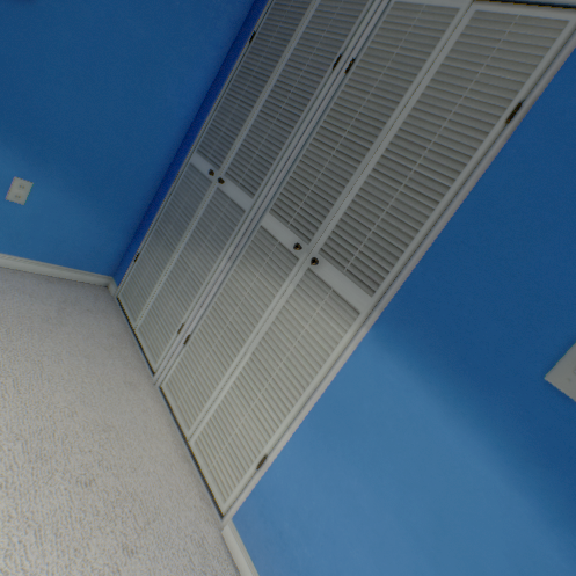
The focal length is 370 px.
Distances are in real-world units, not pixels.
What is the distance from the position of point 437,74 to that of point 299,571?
1694 mm

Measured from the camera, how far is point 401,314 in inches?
44.6

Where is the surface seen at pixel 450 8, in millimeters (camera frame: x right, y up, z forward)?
(558, 956, 1237)

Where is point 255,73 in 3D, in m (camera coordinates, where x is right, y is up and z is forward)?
(-0.16, 1.11, 1.92)

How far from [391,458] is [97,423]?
3.92 feet

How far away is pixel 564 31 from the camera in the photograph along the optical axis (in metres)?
0.99

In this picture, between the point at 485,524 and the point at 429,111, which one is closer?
the point at 485,524

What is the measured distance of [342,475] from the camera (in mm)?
1162

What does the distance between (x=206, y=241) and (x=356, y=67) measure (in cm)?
104

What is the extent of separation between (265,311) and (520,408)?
3.11 ft

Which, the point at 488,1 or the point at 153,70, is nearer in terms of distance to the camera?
the point at 488,1

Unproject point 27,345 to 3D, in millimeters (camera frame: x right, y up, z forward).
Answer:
(-1167, -260, 1728)

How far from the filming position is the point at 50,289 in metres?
2.17

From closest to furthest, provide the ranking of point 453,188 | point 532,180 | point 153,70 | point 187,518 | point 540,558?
point 540,558 → point 532,180 → point 453,188 → point 187,518 → point 153,70

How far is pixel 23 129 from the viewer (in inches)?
71.8

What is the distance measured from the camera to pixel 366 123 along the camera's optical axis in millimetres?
1378

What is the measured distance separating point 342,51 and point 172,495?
1921 millimetres

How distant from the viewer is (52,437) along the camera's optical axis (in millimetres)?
1418

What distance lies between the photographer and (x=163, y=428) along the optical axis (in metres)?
1.74

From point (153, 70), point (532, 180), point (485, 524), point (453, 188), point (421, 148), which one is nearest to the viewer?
point (485, 524)

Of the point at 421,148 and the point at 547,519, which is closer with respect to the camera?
the point at 547,519

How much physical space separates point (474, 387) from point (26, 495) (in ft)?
4.56

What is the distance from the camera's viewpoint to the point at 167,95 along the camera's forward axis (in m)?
2.07
